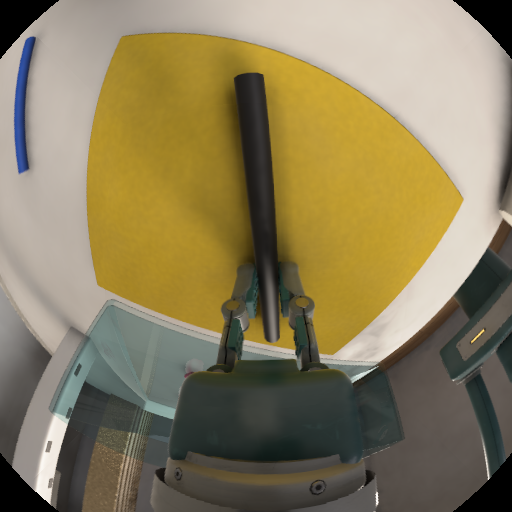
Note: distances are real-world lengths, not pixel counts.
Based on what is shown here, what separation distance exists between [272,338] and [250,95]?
6.36 inches

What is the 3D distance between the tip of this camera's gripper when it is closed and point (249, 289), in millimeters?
18

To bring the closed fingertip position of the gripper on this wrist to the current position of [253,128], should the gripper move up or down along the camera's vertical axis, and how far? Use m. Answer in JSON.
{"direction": "up", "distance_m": 0.070}

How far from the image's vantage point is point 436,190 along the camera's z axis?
91 millimetres

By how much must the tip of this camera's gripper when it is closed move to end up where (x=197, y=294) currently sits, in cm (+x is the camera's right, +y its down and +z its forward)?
(-5.4, 1.4, 3.0)

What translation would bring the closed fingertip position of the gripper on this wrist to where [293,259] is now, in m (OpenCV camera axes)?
(0.018, -0.014, 0.009)

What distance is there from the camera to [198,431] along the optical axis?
0.036 metres

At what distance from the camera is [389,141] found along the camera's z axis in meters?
0.081

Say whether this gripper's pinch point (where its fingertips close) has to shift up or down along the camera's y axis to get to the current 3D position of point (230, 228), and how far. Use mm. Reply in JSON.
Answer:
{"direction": "up", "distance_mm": 33}

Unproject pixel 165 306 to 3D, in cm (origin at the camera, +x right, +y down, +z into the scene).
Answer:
(-8.3, 4.6, 16.1)

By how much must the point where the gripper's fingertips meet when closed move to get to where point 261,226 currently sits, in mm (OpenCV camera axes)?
(-5, -31, -23)

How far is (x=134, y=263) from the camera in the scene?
0.135 meters

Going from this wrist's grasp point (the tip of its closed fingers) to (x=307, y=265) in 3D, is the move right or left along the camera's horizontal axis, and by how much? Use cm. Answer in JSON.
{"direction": "right", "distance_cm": 2.8}

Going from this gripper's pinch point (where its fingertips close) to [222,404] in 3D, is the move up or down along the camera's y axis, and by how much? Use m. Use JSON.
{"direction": "down", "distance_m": 0.026}

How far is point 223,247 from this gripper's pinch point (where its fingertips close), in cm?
3.6

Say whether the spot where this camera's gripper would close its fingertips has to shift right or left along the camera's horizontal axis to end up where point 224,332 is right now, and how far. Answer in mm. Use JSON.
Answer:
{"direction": "left", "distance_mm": 22}

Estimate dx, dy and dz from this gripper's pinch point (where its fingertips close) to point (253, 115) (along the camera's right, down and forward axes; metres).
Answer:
(-0.008, -0.076, -0.052)

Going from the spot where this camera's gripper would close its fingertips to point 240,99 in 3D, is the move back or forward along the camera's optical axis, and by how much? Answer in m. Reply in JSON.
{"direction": "back", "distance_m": 0.055}
